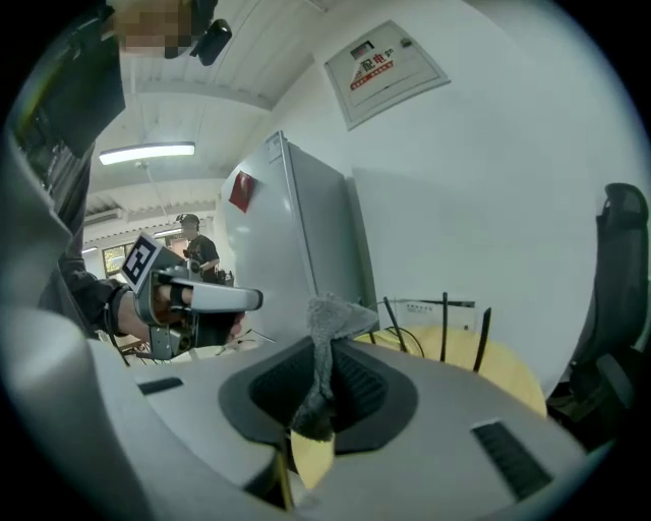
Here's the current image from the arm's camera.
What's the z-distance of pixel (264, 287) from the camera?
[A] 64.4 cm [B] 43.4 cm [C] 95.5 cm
A
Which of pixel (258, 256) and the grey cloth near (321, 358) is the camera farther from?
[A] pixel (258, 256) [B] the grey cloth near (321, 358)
A
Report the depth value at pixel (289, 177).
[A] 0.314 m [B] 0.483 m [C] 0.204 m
B
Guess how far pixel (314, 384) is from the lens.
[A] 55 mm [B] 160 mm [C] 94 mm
C
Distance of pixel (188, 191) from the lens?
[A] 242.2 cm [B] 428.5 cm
A
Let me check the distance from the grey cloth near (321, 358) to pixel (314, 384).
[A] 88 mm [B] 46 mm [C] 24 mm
C
